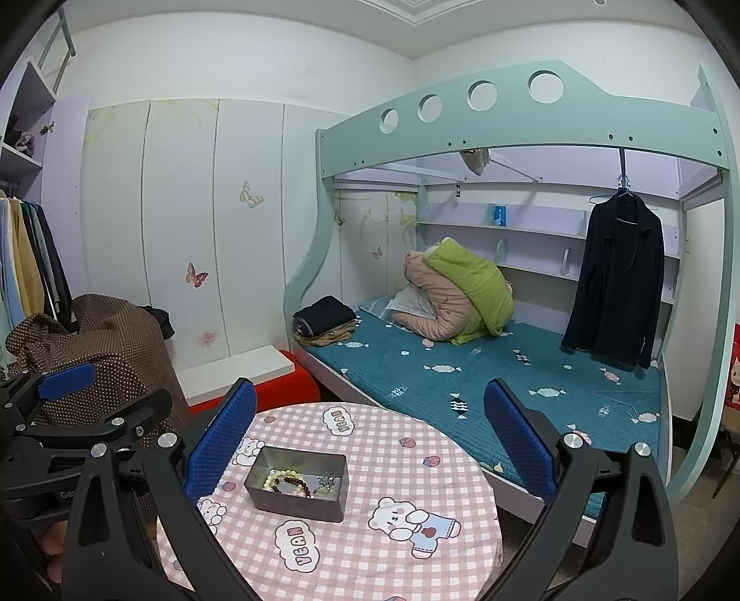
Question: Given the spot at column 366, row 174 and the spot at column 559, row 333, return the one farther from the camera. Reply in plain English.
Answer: The spot at column 366, row 174 is the farther one.

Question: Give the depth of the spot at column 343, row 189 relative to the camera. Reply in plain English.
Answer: The spot at column 343, row 189 sits about 1.71 m away.

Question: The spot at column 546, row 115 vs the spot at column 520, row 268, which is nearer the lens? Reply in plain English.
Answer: Pretty sure it's the spot at column 546, row 115.

